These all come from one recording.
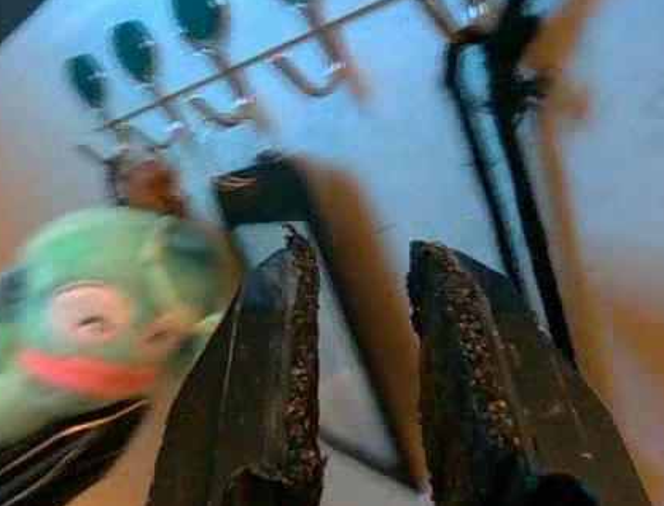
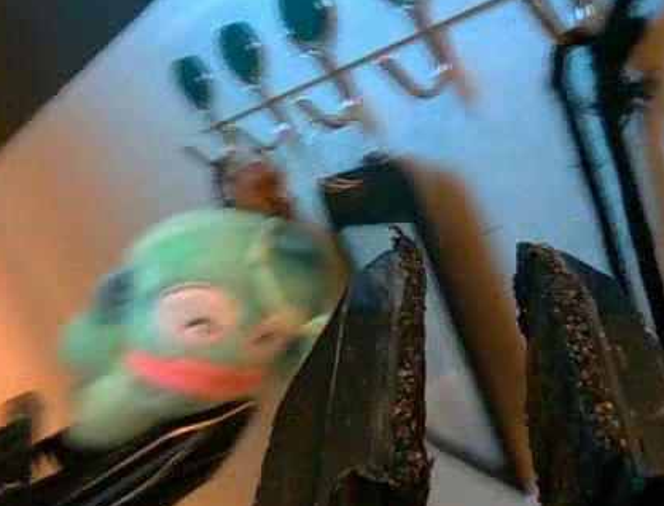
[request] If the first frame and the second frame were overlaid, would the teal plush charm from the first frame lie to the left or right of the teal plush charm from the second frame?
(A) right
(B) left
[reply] (B)
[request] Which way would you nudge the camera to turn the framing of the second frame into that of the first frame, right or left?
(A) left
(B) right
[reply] (B)
